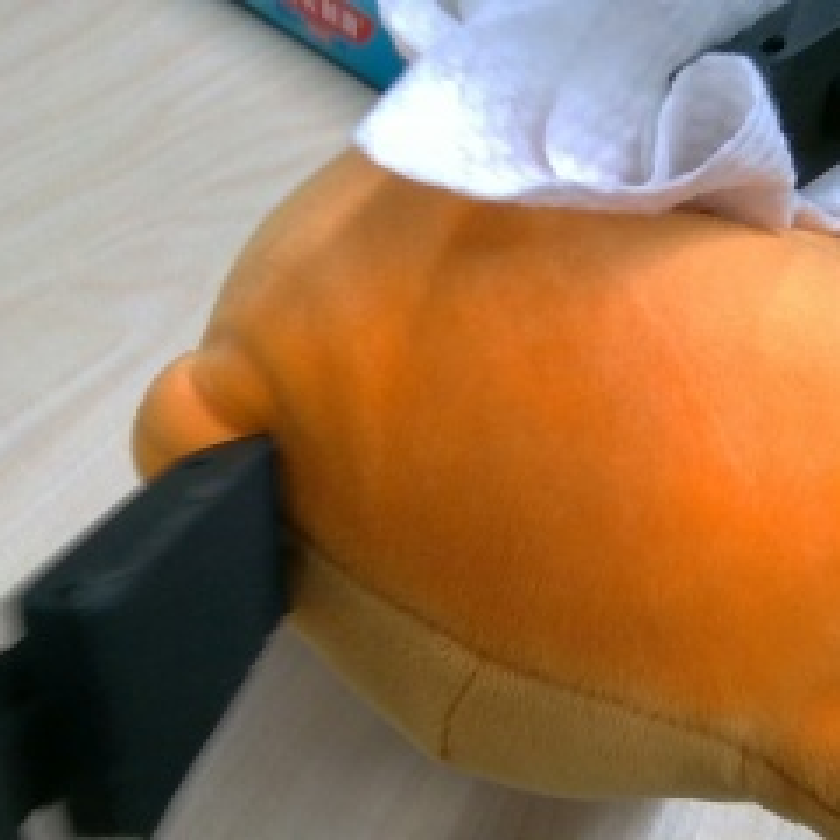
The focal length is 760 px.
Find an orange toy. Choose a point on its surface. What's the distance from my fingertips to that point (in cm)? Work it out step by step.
Where the fingertips would meet: at (608, 464), depth ~ 11.2 cm
Orange toy: at (614, 414), depth ~ 7.6 cm
Forward = object depth - fingertip depth = 7.6 - 11.2 = -3.6 cm
Right of the fingertips ~ -0.3 cm
Down from the fingertips ~ -0.7 cm
Total distance = sqrt(forward**2 + right**2 + down**2) = sqrt((-3.6)**2 + (-0.3)**2 + (-0.7)**2) = 3.7 cm
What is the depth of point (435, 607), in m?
0.080
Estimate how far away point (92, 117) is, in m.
0.250
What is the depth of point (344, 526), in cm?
8.3
